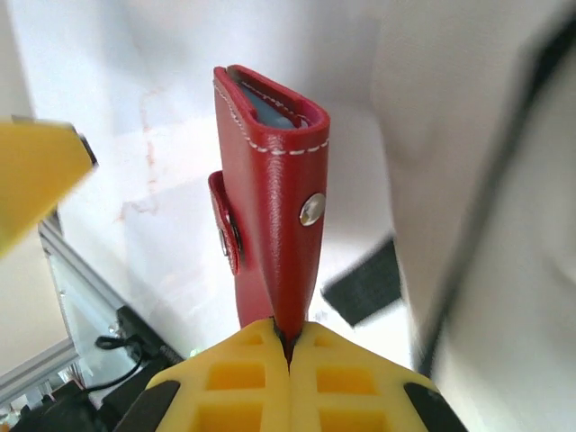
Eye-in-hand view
shallower of pixel (376, 329) and pixel (294, 303): pixel (294, 303)
estimated 3D distance, pixel (573, 313) to the pencil case at (274, 207) (meters): 0.114
distance between pixel (376, 329) and pixel (232, 372) (meters): 0.116
more distant of pixel (80, 120) / the pencil case at (274, 207): pixel (80, 120)
pixel (573, 313) camera range (meters): 0.115
